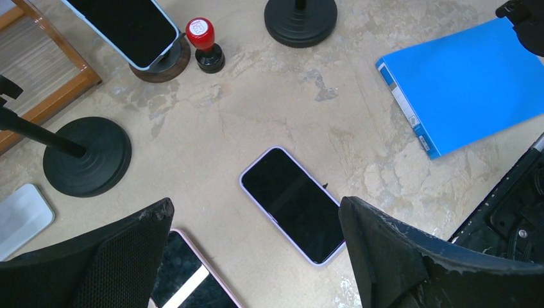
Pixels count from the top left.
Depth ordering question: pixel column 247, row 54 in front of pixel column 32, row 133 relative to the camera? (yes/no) no
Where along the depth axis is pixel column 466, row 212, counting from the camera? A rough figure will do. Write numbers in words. fourteen inches
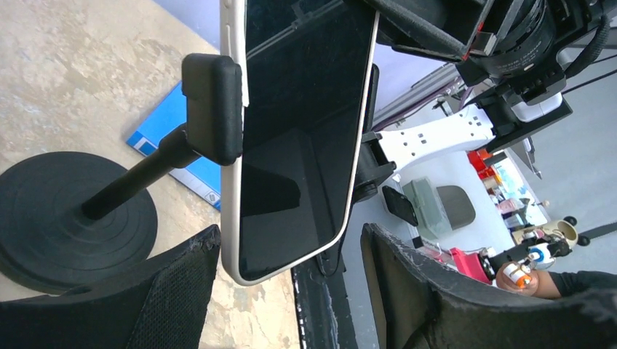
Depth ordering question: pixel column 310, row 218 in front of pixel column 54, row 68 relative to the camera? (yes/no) yes
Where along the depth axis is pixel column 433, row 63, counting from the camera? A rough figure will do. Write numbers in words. twenty-eight inches
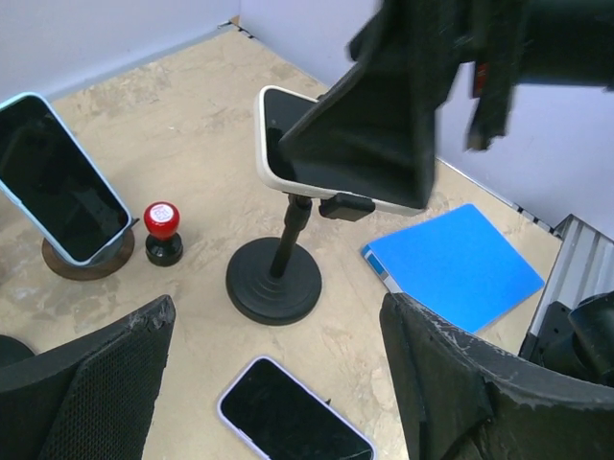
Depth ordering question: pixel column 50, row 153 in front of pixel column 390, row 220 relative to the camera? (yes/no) yes
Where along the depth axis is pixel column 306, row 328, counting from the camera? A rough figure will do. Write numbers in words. eighteen inches
